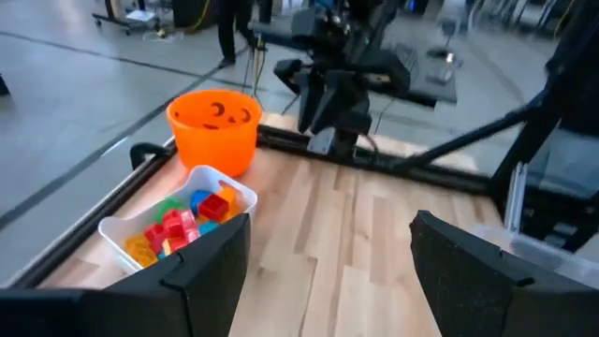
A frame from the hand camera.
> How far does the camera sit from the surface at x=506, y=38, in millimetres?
It's roughly 5091 mm from the lens.
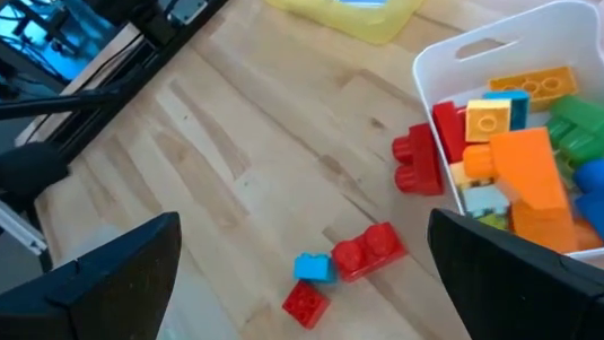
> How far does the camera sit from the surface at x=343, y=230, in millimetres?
It's roughly 378 mm from the lens.
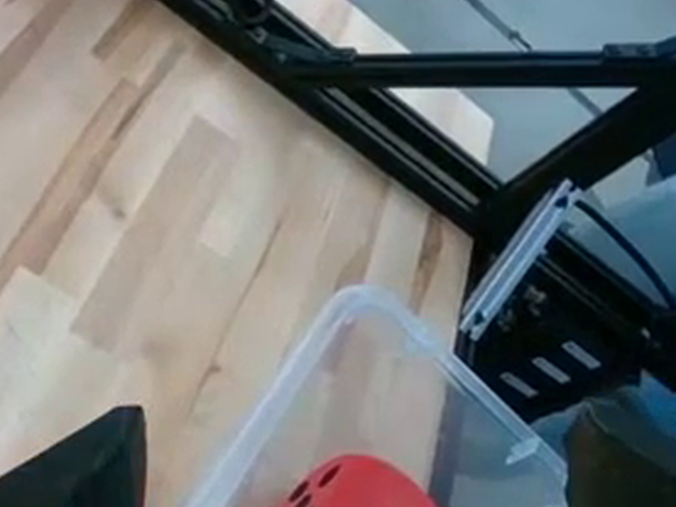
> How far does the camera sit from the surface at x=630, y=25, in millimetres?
It's roughly 3485 mm from the lens.
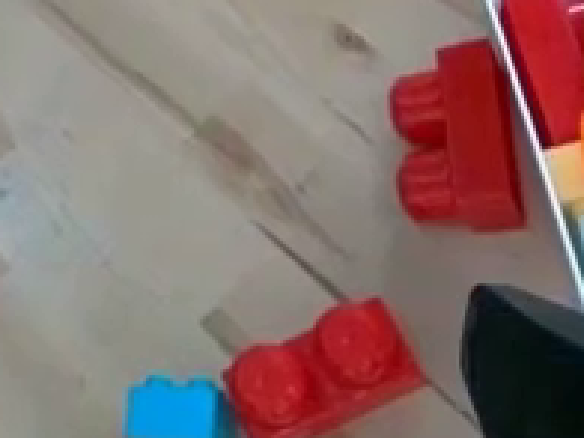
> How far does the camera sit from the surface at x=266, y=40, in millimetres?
It's roughly 428 mm from the lens.
